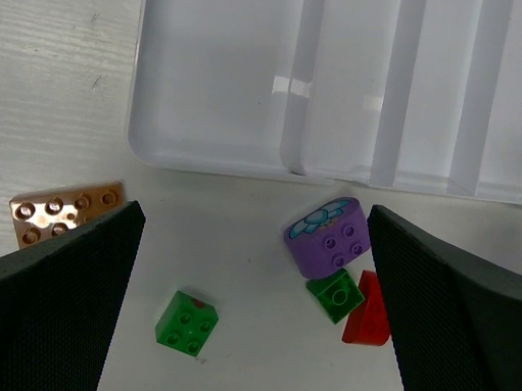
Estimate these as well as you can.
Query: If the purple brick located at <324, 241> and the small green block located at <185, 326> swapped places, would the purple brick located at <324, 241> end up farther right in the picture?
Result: no
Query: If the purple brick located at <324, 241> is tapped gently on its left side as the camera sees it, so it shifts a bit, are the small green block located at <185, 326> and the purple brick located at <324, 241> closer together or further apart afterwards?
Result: further apart
